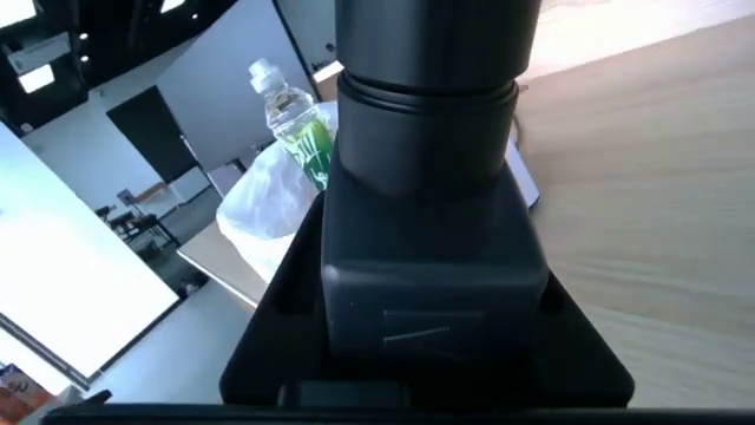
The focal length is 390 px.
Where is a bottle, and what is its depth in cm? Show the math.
Location: (297, 125)
Endpoints: (274, 133), (317, 111)
Size in pixels = √((317 − 274)² + (133 − 111)²) = 48 px
Actual size ≈ 6.4 cm
Depth = focal length × actual size / size in pixels = 390 × 6.4 / 48 = 52.0 cm
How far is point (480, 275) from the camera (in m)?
0.06
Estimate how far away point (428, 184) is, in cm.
7.2
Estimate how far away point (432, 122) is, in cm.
6.6
